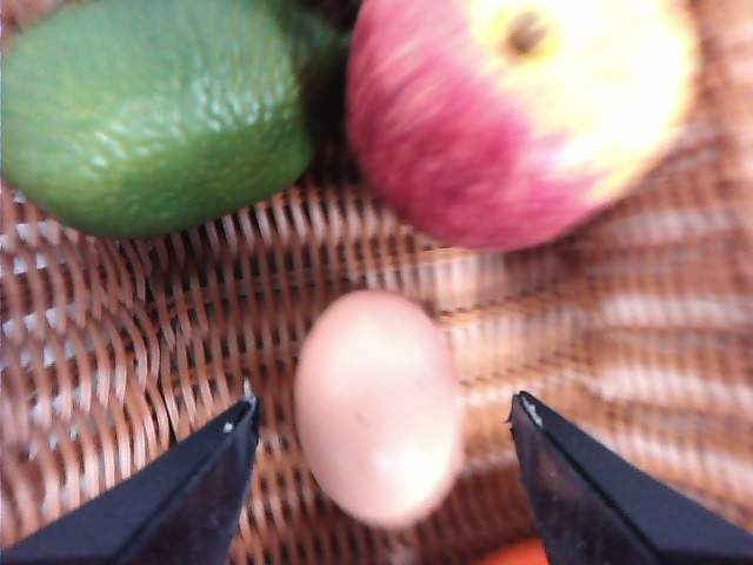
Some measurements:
**If this photo were printed on thin paper and held up to a light, would the red-yellow apple look to the left or right of the green fruit at (158, 117) when seen from the front?**
right

**If the red-yellow apple were pushed sideways until it fit snugly against the green fruit at (158, 117), which way would it travel in the photo, left or right?**
left

